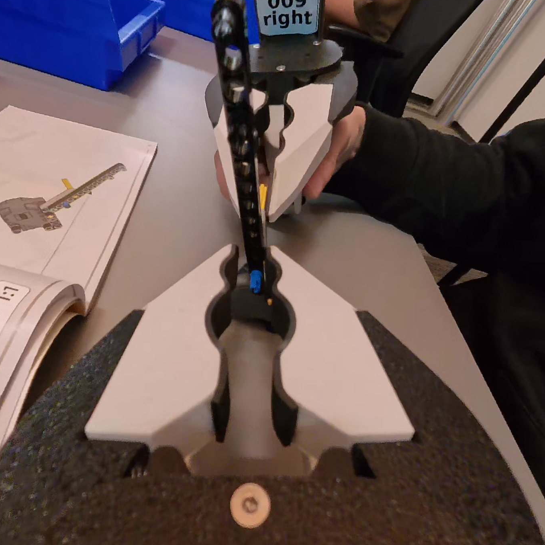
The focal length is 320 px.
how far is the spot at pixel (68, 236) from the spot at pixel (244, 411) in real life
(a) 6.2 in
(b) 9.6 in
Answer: a
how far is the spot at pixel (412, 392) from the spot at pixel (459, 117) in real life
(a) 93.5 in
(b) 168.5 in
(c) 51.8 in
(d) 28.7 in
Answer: b
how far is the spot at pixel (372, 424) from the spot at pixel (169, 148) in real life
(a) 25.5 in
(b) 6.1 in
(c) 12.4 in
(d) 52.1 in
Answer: c
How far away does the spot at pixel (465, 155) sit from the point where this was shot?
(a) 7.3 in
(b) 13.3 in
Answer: b
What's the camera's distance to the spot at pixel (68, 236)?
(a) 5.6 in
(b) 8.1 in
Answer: b
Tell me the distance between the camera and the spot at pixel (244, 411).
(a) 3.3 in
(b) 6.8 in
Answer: b
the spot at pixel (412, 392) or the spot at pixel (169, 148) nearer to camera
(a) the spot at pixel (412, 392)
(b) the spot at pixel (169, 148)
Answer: a
